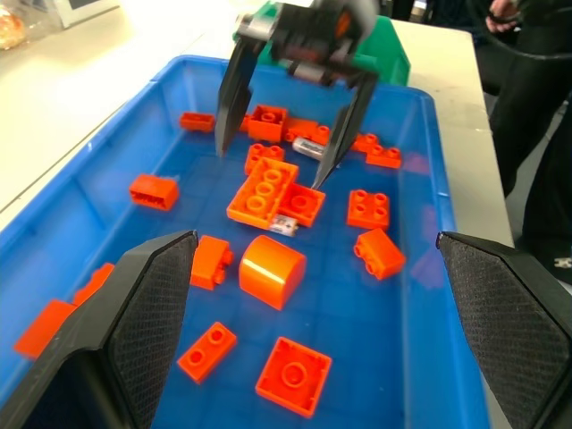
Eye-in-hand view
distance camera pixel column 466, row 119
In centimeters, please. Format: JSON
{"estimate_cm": 40.1}
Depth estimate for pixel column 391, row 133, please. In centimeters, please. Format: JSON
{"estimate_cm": 32.3}
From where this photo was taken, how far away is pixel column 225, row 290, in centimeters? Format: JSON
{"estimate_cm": 22.1}
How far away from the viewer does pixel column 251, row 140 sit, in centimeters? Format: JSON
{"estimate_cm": 32.6}
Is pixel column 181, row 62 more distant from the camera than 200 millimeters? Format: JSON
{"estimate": true}
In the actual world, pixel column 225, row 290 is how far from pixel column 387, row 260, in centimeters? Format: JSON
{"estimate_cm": 10.5}
